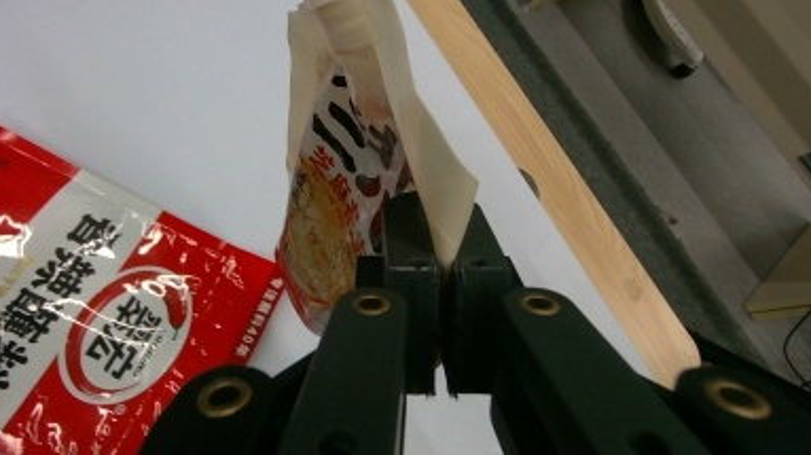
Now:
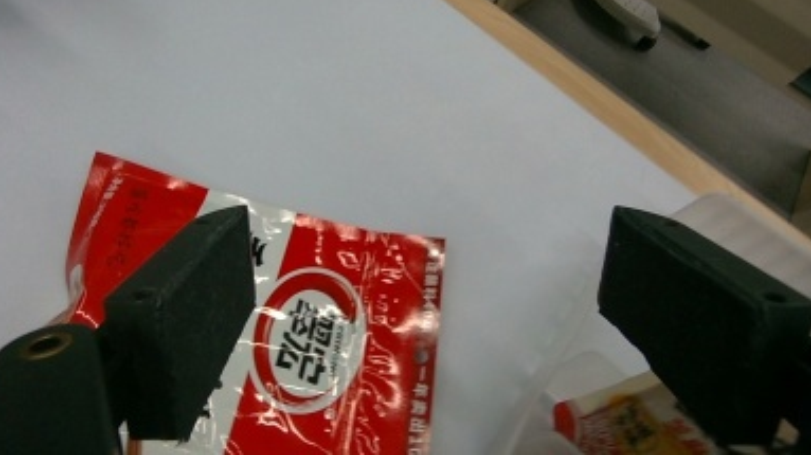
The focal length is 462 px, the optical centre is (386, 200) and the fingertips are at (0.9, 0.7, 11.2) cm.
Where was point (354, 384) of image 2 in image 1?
[154, 387]
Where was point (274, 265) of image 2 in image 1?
[120, 257]
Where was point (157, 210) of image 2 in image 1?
[13, 183]
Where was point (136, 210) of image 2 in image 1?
out of view
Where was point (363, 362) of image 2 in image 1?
[170, 369]
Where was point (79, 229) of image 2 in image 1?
out of view
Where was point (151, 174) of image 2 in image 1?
[22, 143]
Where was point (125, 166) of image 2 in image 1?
out of view
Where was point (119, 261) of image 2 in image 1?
out of view
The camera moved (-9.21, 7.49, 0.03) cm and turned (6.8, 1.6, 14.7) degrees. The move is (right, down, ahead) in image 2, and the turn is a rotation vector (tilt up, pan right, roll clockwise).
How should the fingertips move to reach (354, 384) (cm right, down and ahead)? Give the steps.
In image 1: (154, 387)
Lens distortion: small
Without the rotation = (154, 387) rotated by (-6.8, -1.6, -14.7) degrees = (189, 517)
Shift in x = 189 - 354 = -165 px
Pixels from centre = 189 - 386 = -197 px
Depth = (focal length * move right - pixels from centre * move ahead) / shift = (462 * (-9.21) - (-197) * 0.03) / (-165) = (-4255.02 - (-5.91)) / (-165) = -4249.11 / (-165) = 25.8 cm
Right of the camera = (x - centre x) * depth / focal length = (354 - 386) * 25.8 / 462 = -1.8 cm
Down from the camera = (y - centre y) * depth / focal length = (384 - 200) * 25.8 / 462 = 10.3 cm
From the fingertips = (right, down, depth) - fingertips = (-1.8, 10.3, 25.8) - (0.9, 0.7, 11.2) = (-2.7, 9.6, 14.6) cm
Between the fingers? no
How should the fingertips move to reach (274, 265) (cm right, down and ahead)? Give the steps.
In image 1: (120, 257)
Lens distortion: small
Without the rotation = (120, 257) rotated by (-6.8, -1.6, -14.7) degrees = (126, 386)
Shift in x = 126 - 274 = -148 px
Pixels from centre = 126 - 386 = -260 px
Depth = (focal length * move right - pixels from centre * move ahead) / shift = (462 * (-9.21) - (-260) * 0.03) / (-148) = (-4255.02 - (-7.8)) / (-148) = -4247.22 / (-148) = 28.7 cm
Right of the camera = (x - centre x) * depth / focal length = (274 - 386) * 28.7 / 462 = -7.0 cm
Down from the camera = (y - centre y) * depth / focal length = (265 - 200) * 28.7 / 462 = 4.0 cm
From the fingertips = (right, down, depth) - fingertips = (-7.0, 4.0, 28.7) - (0.9, 0.7, 11.2) = (-7.9, 3.3, 17.5) cm
Between the fingers? no
